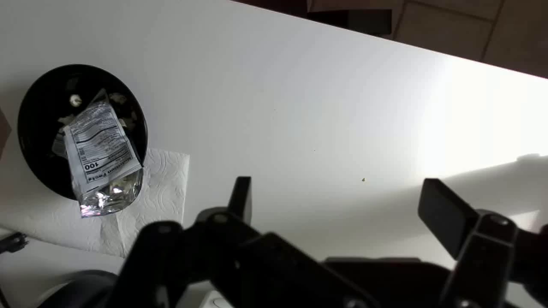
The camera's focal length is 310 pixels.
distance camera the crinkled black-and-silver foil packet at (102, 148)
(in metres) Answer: 0.416 metres
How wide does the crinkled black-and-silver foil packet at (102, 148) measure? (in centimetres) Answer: 8.4 centimetres
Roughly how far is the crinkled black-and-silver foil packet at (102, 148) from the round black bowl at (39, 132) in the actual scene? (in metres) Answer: 0.121 metres
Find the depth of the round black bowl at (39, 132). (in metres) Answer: 0.454 metres
